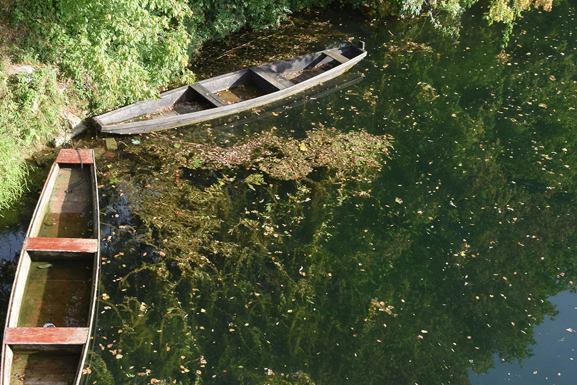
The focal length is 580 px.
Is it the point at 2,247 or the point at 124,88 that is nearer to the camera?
the point at 2,247

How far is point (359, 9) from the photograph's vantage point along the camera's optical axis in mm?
18679

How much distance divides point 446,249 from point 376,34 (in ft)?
30.2

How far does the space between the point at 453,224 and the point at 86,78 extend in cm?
766

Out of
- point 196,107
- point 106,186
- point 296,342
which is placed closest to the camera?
point 296,342

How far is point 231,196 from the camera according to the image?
1039cm

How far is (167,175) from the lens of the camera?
10.6m

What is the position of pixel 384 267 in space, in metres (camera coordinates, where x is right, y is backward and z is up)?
(1.50, -9.56, -1.21)

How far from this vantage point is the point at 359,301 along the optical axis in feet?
29.0

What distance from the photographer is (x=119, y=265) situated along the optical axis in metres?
8.62

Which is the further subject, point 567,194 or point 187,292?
point 567,194

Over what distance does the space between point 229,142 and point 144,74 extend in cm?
218

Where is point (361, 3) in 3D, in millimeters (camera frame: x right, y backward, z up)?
(2154, -18565, 5757)

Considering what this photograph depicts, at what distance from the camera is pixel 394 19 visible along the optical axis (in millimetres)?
18529

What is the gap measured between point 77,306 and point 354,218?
199 inches

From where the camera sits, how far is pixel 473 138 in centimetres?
1330

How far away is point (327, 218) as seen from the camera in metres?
10.3

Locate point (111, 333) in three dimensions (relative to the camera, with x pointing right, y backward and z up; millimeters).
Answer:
(-2399, -7594, -1913)

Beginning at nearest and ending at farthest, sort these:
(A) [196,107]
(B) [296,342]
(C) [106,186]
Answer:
(B) [296,342], (C) [106,186], (A) [196,107]

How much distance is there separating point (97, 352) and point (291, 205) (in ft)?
14.6

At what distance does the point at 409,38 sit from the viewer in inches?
690

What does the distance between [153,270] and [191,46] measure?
7608mm

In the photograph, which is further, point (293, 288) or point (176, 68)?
point (176, 68)
